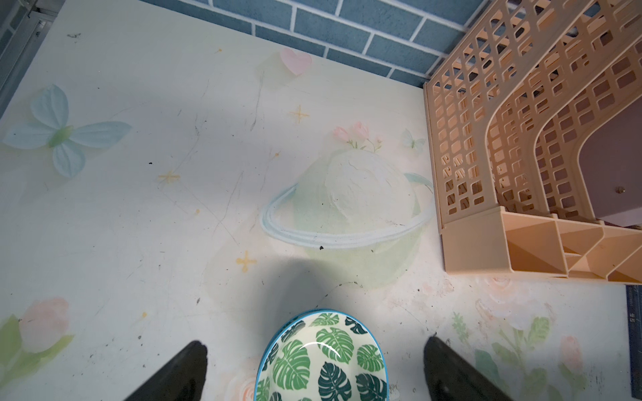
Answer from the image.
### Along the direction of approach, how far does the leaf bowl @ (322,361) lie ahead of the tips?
About 85 mm, forward only.

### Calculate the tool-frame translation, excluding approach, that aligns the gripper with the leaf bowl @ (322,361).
It's 8 mm right and 155 mm down.

